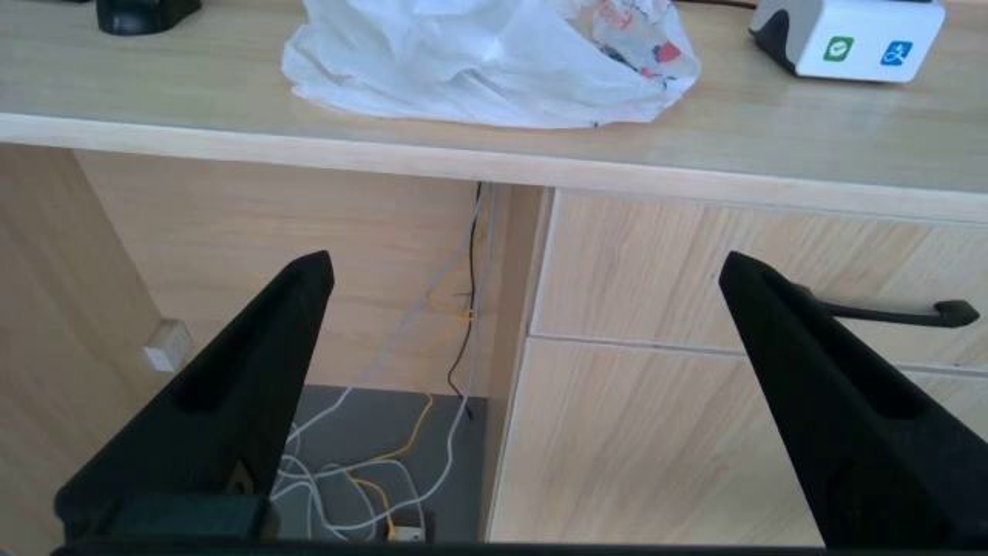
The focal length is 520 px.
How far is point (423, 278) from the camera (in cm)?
102.6
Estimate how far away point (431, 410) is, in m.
1.237
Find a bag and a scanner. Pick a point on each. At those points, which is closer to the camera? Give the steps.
Bag: pixel (494, 62), depth: about 24.6 cm
Scanner: pixel (849, 36), depth: about 39.6 cm
Compare the depths: 24.6 < 39.6
Closer to the camera: bag
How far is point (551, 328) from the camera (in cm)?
39.0
